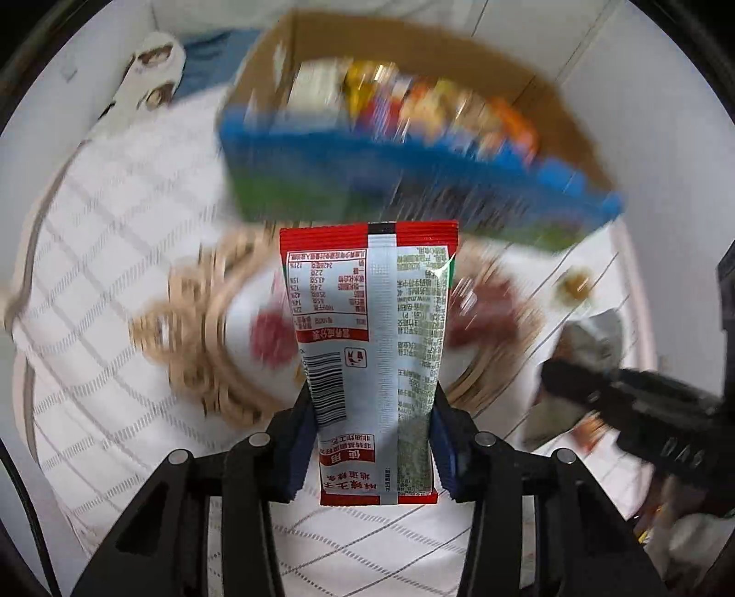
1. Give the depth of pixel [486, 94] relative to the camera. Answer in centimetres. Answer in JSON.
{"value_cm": 28.3}
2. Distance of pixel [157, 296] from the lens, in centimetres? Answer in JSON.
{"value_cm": 20.3}
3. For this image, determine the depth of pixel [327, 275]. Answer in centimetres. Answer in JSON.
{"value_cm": 9.0}
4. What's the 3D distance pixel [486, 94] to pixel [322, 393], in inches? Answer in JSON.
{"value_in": 17.1}
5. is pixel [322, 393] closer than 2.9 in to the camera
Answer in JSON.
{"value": false}
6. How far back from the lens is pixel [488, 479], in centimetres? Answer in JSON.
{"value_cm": 6.6}
